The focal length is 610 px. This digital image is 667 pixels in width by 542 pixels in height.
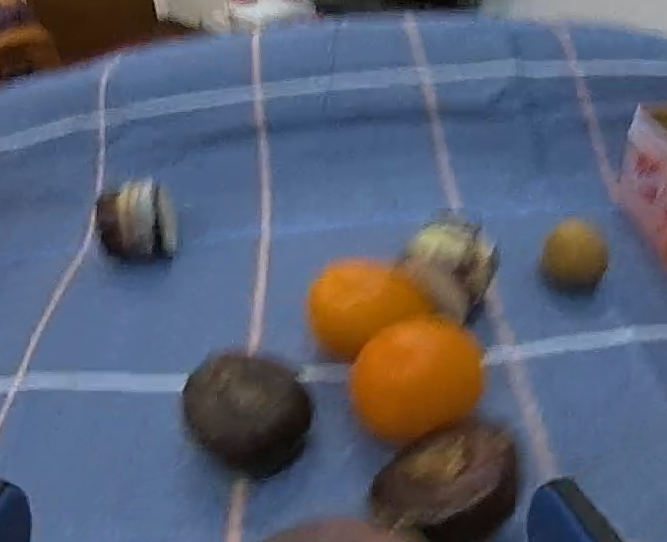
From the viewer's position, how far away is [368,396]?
0.17 meters

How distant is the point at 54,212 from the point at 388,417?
23.0cm

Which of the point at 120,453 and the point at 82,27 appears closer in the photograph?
the point at 120,453

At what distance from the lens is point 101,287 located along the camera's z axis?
0.822 ft

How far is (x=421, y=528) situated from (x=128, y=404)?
113mm

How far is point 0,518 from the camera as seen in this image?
3.37 inches

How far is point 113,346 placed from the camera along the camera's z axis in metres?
0.22

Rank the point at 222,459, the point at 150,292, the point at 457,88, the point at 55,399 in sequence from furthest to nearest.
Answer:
1. the point at 457,88
2. the point at 150,292
3. the point at 55,399
4. the point at 222,459

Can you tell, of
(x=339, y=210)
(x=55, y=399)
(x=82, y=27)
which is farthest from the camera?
(x=82, y=27)

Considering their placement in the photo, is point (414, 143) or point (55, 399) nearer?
point (55, 399)

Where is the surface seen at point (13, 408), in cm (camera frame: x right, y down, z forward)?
(-11.6, 4.9, 19.3)

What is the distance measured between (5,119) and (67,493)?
26.4cm

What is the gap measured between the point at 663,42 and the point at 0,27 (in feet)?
11.32

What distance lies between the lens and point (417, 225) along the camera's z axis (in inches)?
10.70

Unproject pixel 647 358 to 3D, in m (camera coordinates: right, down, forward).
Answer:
(0.113, 0.029, 0.194)

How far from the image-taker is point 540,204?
11.02 inches

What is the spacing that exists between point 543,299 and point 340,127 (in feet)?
0.47

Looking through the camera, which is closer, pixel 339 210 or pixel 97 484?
pixel 97 484

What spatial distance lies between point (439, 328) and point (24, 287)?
7.58 inches

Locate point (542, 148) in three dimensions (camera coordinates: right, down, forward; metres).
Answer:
(0.111, -0.066, 0.302)

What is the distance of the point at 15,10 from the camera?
2873 millimetres

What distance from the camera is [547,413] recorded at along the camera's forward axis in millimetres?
179

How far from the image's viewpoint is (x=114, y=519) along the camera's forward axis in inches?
6.18
